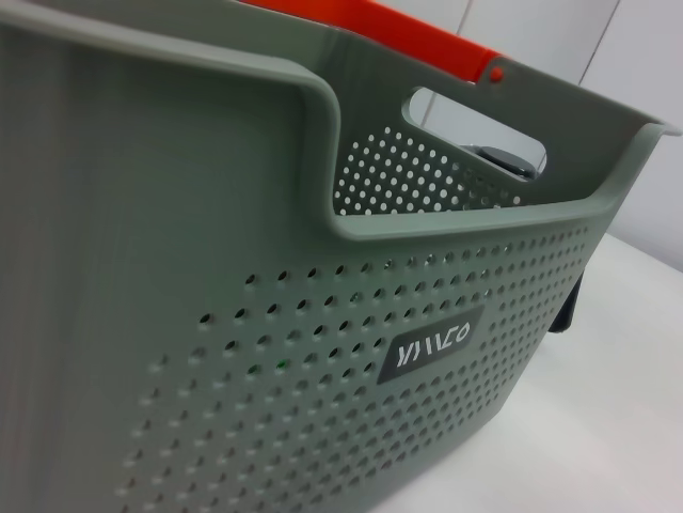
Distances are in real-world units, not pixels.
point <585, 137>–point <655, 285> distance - 17.4 inches
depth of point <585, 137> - 14.6 inches
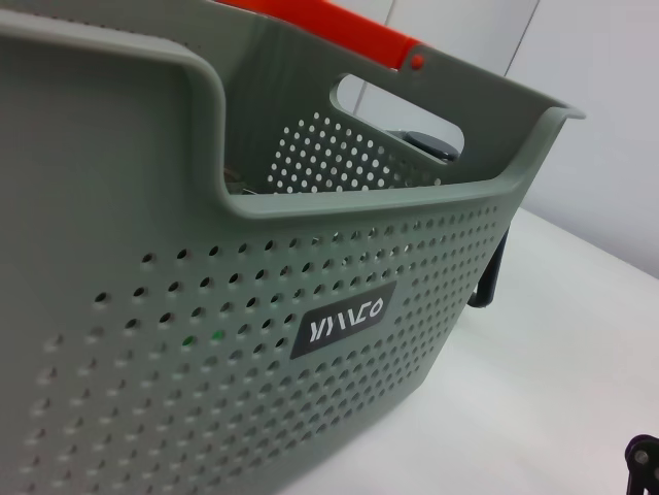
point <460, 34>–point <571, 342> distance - 15.2 inches
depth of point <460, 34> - 29.0 inches
